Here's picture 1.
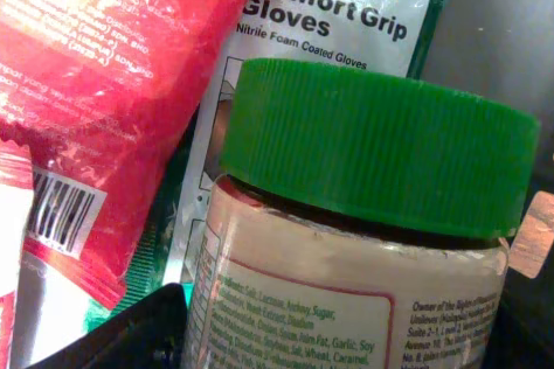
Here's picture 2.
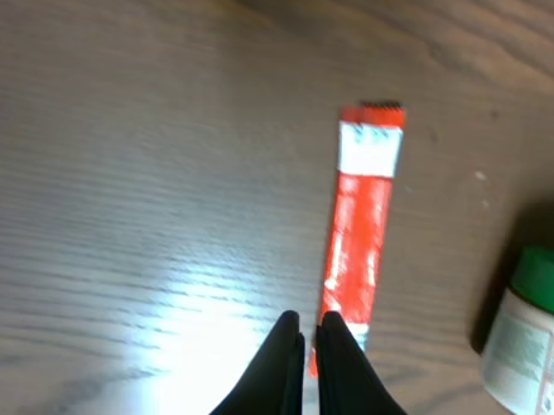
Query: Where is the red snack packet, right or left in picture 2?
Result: right
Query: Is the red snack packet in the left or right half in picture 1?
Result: left
